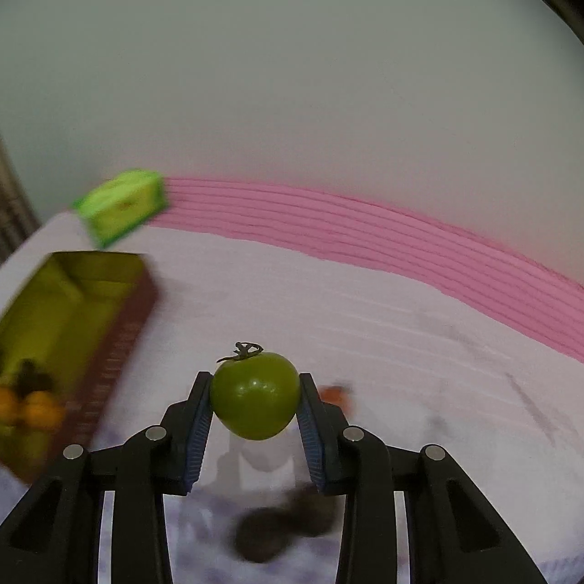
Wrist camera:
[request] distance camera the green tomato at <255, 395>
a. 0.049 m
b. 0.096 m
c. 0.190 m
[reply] b
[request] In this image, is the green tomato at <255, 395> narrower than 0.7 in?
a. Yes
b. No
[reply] b
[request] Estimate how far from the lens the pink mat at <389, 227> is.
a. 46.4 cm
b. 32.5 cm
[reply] b
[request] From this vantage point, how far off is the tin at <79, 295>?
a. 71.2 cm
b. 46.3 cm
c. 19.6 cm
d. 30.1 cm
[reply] d
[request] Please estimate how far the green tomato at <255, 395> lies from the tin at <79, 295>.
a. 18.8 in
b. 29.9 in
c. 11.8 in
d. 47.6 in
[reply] c
